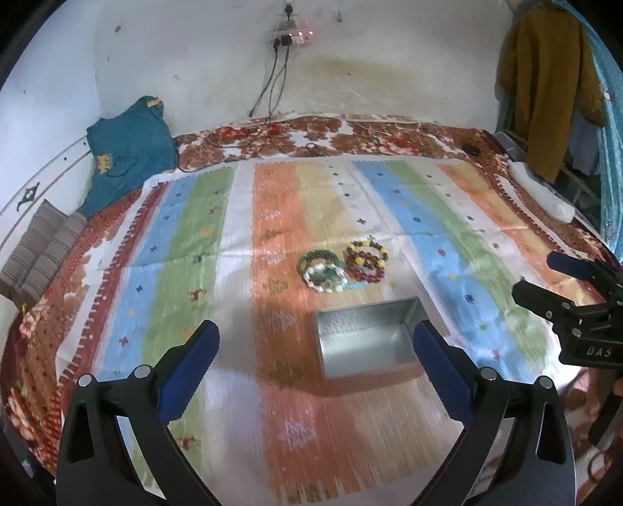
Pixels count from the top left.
is the camera less than 40 cm away from the stained white wall at 370,78
(Y/N)
N

How much distance separates the camera from the striped mat at 194,241 (cm)? Tell me briefly.
The striped mat at 194,241 sits 45.4 cm from the camera.

how far away is the spot at pixel 127,310 from the camera in this shot
In cm, please. Use a full sentence.
Relative to the camera, the spot at pixel 127,310 sits at a depth of 32.6 cm.

Give me the direct distance from the striped mat at 194,241 to the stained white wall at 370,78. In cm, please. Use a full sentence.
From the striped mat at 194,241 to the stained white wall at 370,78 it is 97.9 cm.

Please report the distance between the lens and the teal garment at 129,152. In cm, please. Use a full sentence.
The distance from the camera to the teal garment at 129,152 is 64.3 cm.

I'd like to know the distance between the floral bedspread at 272,136 and the teal garment at 129,152. In cm, please. Use a full sentence.
The Euclidean distance from the floral bedspread at 272,136 to the teal garment at 129,152 measures 58.9 cm.

